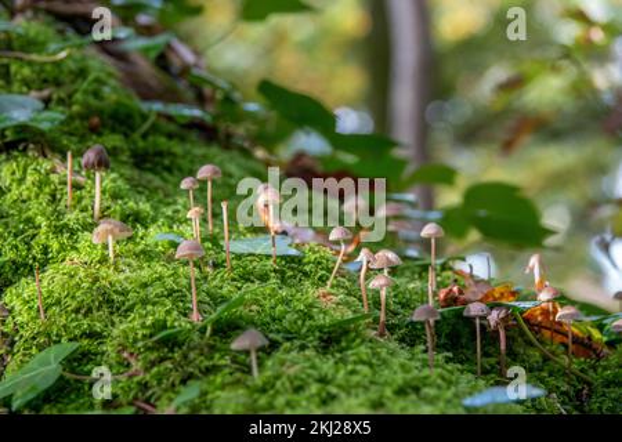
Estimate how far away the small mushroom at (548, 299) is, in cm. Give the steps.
Endpoints: (547, 283), (552, 322)
Physical size: about 1.5 cm
Size in the image = sqrt((552 - 547)^2 + (322 - 283)^2) = 39 px
Focal length: about 1700 px
Distance = focal length * physical size / size in the image = 1700 * 1.5 / 39 = 65.4 cm
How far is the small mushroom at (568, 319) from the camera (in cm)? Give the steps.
Endpoints: (577, 309), (567, 362)
Physical size: about 2.0 cm
Size in the image = sqrt((577 - 567)^2 + (362 - 309)^2) = 54 px
Distance = focal length * physical size / size in the image = 1700 * 2.0 / 54 = 63.0 cm
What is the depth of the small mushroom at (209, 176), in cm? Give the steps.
Endpoints: (218, 167), (209, 232)
Physical size: about 2.7 cm
Size in the image = sqrt((218 - 209)^2 + (232 - 167)^2) = 66 px
Distance = focal length * physical size / size in the image = 1700 * 2.7 / 66 = 69.5 cm
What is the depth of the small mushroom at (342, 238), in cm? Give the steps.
Endpoints: (349, 230), (326, 287)
Physical size: about 2.4 cm
Size in the image = sqrt((349 - 326)^2 + (287 - 230)^2) = 61 px
Distance = focal length * physical size / size in the image = 1700 * 2.4 / 61 = 66.9 cm
